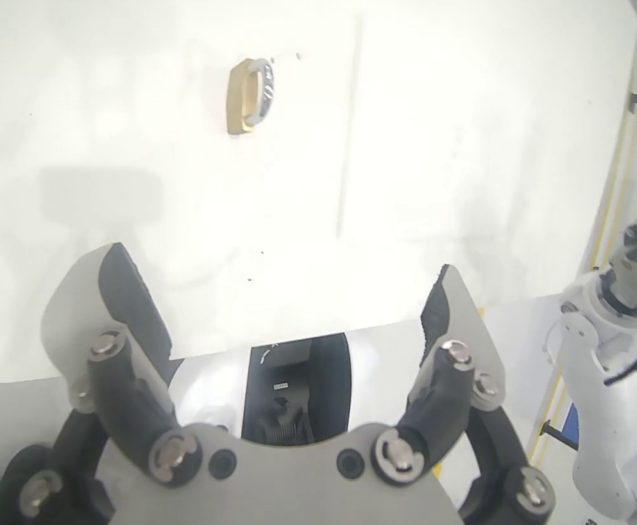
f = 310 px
Query: I'd like the distance from the camera to the padlock at 251,98. (in inches)
Result: The depth of the padlock at 251,98 is 7.2 in.
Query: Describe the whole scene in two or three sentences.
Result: A gripper with two grey and black fingers reaches in from the bottom of the view over a white surface. A small gold and silver object that looks like a padlock lies on the surface. Part of a white robotic arm is visible on the right side.
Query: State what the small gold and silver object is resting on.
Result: The small gold and silver object is resting on a white surface.
Query: Camera-to-spot at 367,348 range, in inches?
Result: Measured from the camera, the spot at 367,348 is 36.0 in away.
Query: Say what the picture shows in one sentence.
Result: The picture shows an open robot gripper facing a white table with a small gold and silver object on it.
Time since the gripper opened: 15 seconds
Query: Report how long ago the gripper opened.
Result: The gripper opened 15 seconds ago.
